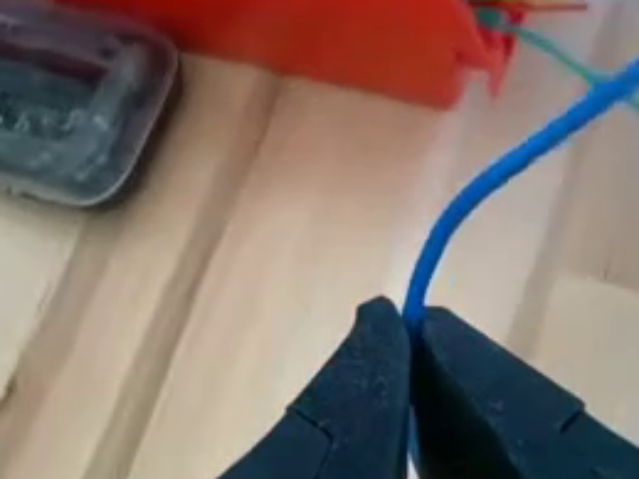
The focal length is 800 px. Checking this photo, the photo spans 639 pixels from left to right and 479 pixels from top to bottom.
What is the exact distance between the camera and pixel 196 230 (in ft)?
0.966

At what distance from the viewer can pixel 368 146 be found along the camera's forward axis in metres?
0.294

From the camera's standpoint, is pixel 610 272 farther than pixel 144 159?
No

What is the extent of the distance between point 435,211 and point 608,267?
0.060 m

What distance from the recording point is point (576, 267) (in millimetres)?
261

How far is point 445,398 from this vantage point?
8.1 centimetres

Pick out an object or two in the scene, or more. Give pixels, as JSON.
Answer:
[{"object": "blue cord", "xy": [415, 290]}]

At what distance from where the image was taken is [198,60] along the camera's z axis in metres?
0.322

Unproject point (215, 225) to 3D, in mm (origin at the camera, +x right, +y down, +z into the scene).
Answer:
(-38, -5, 294)

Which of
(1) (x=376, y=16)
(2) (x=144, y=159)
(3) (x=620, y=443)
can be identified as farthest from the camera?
(2) (x=144, y=159)

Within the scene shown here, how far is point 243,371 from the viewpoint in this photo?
272 mm

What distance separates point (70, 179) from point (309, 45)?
0.098 meters

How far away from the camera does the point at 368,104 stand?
300mm

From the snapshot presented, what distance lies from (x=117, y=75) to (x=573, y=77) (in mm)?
167

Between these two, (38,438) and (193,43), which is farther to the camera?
(193,43)

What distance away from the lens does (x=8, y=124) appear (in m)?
0.294

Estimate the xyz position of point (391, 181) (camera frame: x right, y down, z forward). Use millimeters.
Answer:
(26, -21, 287)

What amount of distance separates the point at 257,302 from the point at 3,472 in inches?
4.15
